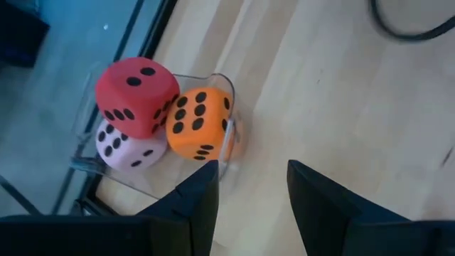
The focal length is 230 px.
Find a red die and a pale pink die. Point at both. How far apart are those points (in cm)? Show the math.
Red die: pixel (136, 96), depth ≈ 29.3 cm
Pale pink die: pixel (129, 145), depth ≈ 34.9 cm
Gap in the image plane ≈ 7.4 cm
Depth gap = 34.9 - 29.3 = 5.6 cm
Total distance = sqrt(gap in the image plane^2 + depth gap^2) = sqrt(7.4^2 + 5.6^2) = 9.3 cm
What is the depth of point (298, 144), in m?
0.344
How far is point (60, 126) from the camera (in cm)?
183.1
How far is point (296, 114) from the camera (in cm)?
35.2
